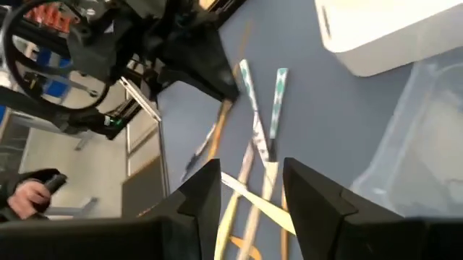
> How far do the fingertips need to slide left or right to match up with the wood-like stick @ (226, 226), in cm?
1.8 centimeters to the left
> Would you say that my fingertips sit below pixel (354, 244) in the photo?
No
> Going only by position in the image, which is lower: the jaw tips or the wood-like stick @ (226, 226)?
The wood-like stick @ (226, 226)
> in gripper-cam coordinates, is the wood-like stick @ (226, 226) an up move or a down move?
Down
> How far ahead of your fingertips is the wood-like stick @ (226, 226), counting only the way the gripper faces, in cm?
About 20.3 centimeters
